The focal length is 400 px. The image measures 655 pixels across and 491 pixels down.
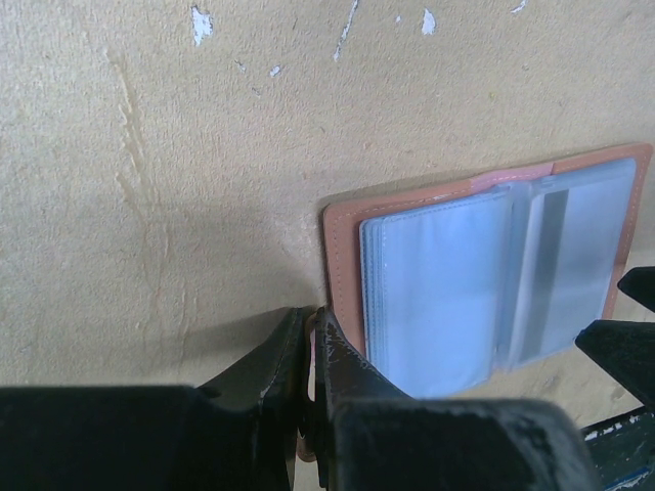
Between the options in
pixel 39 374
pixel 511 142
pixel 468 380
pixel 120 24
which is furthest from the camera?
pixel 468 380

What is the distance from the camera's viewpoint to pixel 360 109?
13.1 centimetres

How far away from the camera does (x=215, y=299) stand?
5.40 inches

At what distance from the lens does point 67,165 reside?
0.107 m

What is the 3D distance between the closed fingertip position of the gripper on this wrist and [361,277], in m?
0.024

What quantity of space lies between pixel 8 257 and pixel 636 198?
0.254 meters

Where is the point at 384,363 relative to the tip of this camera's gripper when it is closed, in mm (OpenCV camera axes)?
(30, 23, 18)

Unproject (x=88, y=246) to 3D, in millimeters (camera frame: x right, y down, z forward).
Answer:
(-72, -1, 116)

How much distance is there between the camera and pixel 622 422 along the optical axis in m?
0.280

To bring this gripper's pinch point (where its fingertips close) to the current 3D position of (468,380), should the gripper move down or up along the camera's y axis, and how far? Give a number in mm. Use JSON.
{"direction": "down", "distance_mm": 37}

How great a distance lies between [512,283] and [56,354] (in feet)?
0.574

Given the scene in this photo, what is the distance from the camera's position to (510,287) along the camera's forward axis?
0.175 metres

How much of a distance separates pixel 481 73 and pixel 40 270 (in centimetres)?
15.7

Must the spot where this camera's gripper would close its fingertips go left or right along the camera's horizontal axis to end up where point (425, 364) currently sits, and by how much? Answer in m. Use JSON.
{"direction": "right", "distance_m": 0.049}

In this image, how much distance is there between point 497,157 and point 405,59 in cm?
5.6

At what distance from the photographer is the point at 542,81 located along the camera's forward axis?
0.497ft

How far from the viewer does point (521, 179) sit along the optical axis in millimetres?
161

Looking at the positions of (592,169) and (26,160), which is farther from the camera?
(592,169)

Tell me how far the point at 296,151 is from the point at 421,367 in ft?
0.350

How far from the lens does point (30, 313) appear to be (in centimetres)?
11.8

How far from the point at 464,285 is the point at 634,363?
6.2cm

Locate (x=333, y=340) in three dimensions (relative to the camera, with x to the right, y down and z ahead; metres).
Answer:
(0.000, 0.024, 0.106)

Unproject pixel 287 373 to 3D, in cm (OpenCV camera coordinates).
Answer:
(-1.0, 2.6, 8.4)

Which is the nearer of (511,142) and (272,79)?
(272,79)

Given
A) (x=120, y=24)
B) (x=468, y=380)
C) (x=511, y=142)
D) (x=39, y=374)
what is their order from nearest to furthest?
(x=120, y=24)
(x=39, y=374)
(x=511, y=142)
(x=468, y=380)

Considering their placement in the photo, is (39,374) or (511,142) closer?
(39,374)

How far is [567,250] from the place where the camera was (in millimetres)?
180
